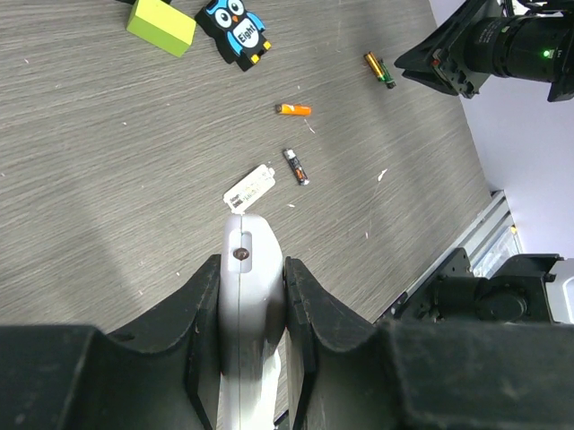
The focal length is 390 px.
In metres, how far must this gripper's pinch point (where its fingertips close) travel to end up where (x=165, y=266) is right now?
0.189

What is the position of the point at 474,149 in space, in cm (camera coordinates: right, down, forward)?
(33.1, -11.7, 70.7)

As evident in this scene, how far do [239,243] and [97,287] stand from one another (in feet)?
0.665

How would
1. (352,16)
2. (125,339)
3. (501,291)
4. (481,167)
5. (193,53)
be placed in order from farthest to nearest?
(481,167) → (352,16) → (501,291) → (193,53) → (125,339)

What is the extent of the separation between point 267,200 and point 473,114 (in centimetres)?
50.2

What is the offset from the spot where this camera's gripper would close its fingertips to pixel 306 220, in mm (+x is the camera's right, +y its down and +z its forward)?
(34, -12, 275)

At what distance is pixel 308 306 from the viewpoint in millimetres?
93

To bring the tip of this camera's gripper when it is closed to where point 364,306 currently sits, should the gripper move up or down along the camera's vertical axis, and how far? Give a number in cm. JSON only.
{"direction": "down", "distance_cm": 9.1}

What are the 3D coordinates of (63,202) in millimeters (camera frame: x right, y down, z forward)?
(-163, -9, 270)

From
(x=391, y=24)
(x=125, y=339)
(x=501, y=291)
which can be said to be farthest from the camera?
(x=391, y=24)

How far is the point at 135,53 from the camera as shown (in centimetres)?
31.8

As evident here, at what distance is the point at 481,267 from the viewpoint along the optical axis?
666mm

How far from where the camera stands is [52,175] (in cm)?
26.7

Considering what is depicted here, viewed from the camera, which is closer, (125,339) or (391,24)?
(125,339)

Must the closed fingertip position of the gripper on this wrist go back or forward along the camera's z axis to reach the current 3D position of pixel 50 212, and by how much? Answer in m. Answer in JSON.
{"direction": "forward", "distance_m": 0.115}

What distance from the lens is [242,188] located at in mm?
370

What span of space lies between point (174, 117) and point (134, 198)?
0.271 feet

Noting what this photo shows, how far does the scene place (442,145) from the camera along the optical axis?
63.4 cm

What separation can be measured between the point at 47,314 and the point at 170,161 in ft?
0.496

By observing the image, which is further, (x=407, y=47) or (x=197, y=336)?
(x=407, y=47)

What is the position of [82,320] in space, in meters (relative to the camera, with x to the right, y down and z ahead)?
(-0.148, 0.076, 0.269)

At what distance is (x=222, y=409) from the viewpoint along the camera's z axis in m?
0.122

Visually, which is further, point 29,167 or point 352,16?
point 352,16

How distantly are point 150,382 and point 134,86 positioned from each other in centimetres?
31.5

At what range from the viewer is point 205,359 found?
0.306ft

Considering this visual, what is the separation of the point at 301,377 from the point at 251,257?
5.0cm

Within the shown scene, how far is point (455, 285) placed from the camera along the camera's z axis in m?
0.531
